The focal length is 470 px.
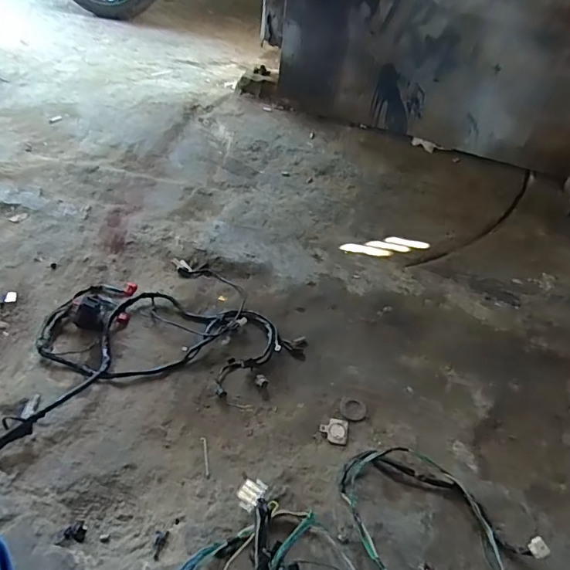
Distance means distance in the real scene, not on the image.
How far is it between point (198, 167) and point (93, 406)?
928 mm

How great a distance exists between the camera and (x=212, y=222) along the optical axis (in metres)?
1.34

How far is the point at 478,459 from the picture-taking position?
90.1cm

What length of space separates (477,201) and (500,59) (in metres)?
0.45

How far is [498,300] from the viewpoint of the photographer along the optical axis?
1215 mm

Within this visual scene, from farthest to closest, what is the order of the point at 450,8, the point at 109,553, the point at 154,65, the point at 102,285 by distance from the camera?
the point at 154,65, the point at 450,8, the point at 102,285, the point at 109,553

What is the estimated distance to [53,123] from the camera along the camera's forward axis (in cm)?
168.0

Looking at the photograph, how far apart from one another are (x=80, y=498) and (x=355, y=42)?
1523 mm

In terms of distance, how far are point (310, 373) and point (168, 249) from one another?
1.736ft

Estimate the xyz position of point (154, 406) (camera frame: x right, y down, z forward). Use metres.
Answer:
(-0.261, 0.242, 0.927)

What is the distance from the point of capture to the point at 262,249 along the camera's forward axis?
126.4 centimetres

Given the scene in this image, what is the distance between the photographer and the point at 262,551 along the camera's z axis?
0.28 m

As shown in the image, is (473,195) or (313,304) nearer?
(313,304)

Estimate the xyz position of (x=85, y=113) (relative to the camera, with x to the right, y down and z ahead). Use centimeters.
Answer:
(-75.5, -64.7, 175.8)

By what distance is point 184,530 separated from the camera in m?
0.77

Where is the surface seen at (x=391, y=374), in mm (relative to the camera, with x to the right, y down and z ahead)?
(235, 197, 1020)

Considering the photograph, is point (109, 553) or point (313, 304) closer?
point (109, 553)

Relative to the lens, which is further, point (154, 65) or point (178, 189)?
point (154, 65)

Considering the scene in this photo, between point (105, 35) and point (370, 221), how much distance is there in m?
1.76

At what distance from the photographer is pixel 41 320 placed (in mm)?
1032

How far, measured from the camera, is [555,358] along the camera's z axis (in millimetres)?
1087

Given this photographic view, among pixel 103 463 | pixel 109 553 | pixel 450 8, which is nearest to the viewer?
pixel 109 553

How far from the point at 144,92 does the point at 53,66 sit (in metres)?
0.45
